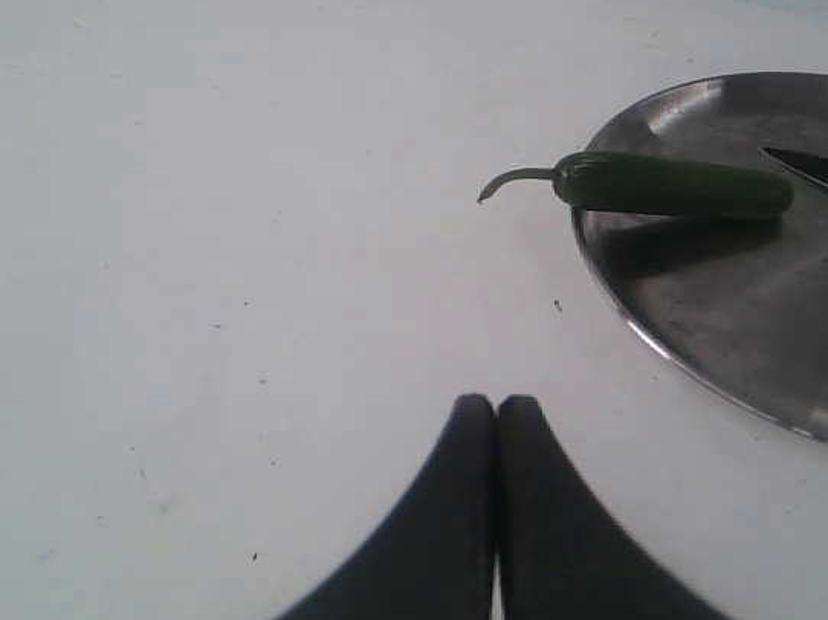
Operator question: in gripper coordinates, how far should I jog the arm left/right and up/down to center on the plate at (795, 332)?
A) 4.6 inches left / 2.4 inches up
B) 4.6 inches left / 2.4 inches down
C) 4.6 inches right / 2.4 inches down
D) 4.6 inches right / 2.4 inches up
C
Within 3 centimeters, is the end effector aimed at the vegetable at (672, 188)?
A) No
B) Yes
A
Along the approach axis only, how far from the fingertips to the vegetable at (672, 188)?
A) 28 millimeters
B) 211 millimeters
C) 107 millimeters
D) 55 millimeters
B
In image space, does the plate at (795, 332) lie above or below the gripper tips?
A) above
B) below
A
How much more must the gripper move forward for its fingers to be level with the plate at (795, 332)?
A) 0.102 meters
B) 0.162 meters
B
